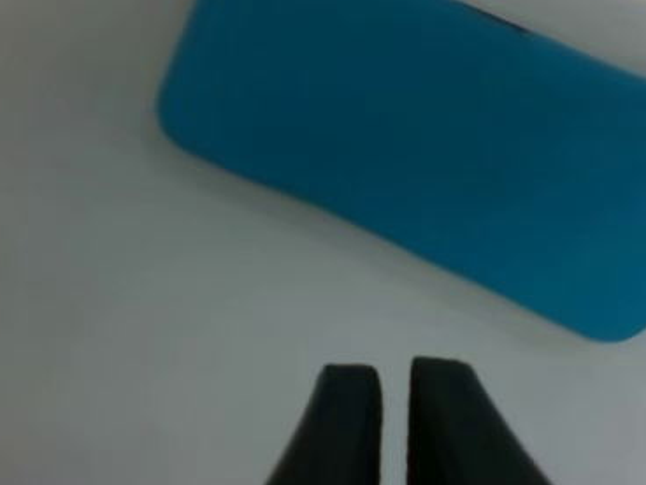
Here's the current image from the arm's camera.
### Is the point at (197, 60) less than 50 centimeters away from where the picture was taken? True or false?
True.

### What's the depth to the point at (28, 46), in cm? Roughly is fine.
23 centimeters.

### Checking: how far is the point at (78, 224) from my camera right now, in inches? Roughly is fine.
9 inches.

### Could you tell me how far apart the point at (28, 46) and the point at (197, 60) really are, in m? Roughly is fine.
0.04 meters.

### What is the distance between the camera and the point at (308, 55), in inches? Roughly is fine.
8 inches.

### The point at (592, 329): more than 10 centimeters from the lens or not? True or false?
True.

